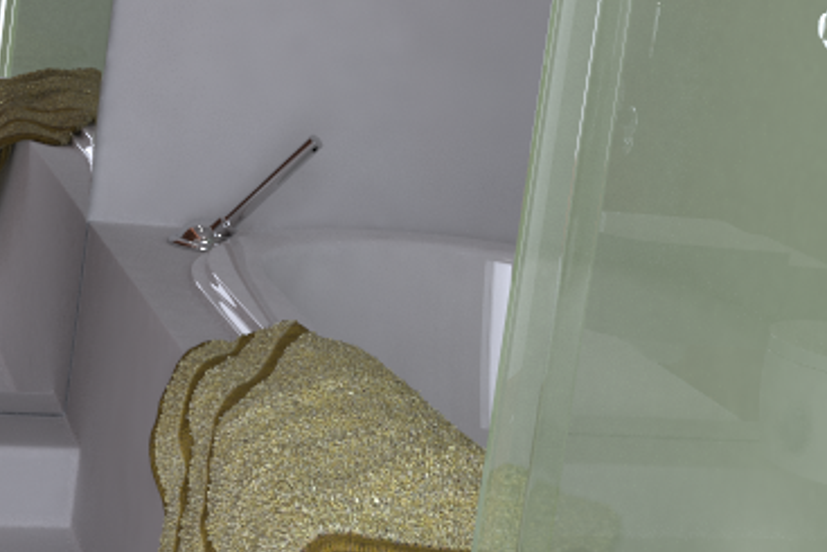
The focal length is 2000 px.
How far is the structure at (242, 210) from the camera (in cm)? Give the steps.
Opposite edges: (177, 246), (320, 141)
Real size ~ 28.2 cm
Apparent size = sqrt((320 - 177)**2 + (246 - 141)**2) = 177 px
Depth = focal length * real size / apparent size = 2000 * 28.2 / 177 = 318.6 cm
